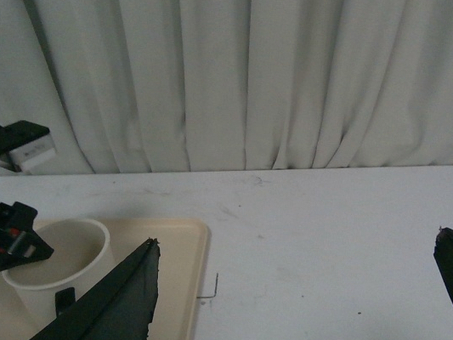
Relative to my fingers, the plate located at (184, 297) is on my left.
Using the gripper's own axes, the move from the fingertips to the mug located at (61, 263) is 23.3 cm to the left, 22.3 cm down and 20.0 cm forward.
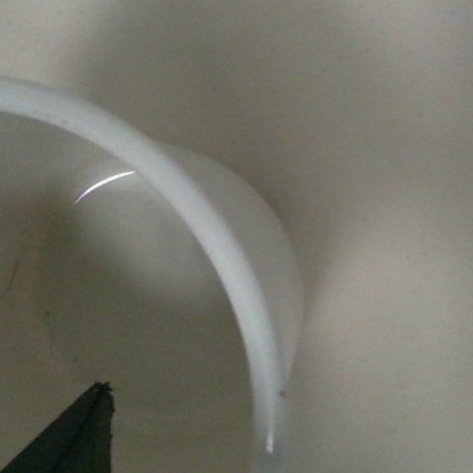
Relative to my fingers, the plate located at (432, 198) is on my right.
